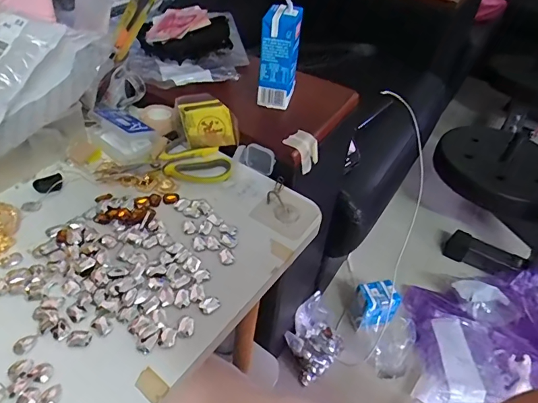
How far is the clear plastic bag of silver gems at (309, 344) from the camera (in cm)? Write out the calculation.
Edges: (319, 291), (303, 386)
Real span ≈ 19.2 cm
Span in pixels = √((319 - 303)² + (386 - 291)²) = 96 px
Focal length ≈ 410 px
Distance from the camera = focal length · real span / span in pixels = 410 · 19.2 / 96 = 82.0 cm
